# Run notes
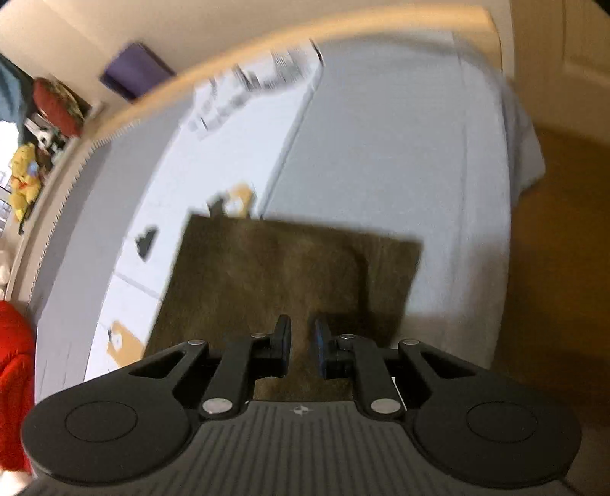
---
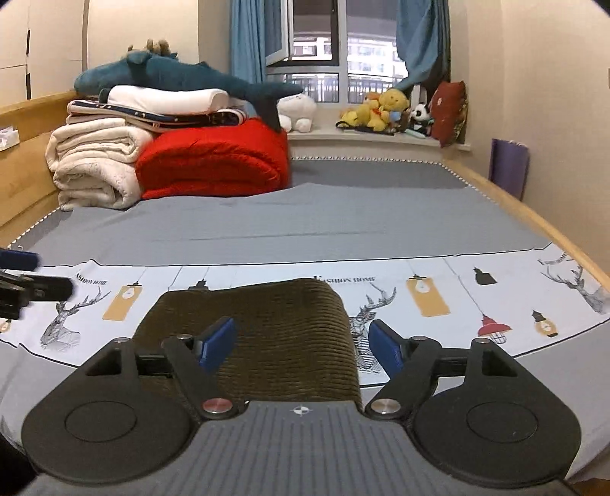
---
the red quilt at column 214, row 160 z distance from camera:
907 millimeters.
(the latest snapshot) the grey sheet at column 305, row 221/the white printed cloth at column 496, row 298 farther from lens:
The grey sheet.
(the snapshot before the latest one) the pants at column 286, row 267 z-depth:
237 millimeters.
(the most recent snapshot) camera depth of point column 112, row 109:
878 millimeters.
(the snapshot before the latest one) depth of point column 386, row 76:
290 millimeters.
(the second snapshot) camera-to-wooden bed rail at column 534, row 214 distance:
752 millimeters.
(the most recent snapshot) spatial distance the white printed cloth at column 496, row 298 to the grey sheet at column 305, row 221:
538 millimeters.
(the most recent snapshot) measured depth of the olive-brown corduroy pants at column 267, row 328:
383 millimeters.
